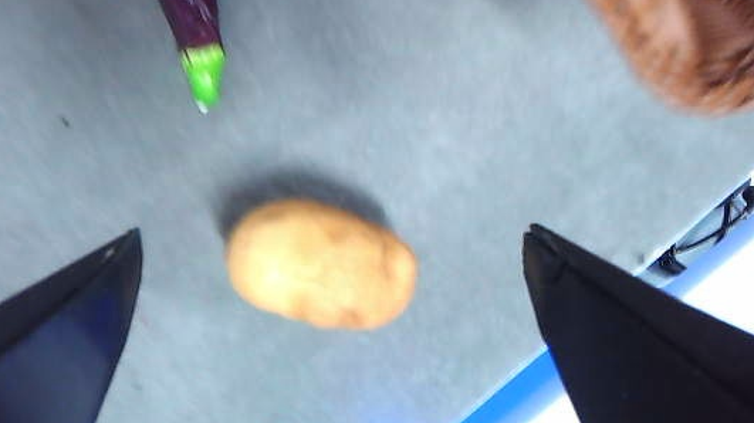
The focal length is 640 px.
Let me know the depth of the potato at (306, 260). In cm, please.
29.0 cm.
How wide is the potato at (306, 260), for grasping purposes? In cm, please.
5.2 cm.
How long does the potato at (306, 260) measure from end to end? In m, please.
0.090 m.
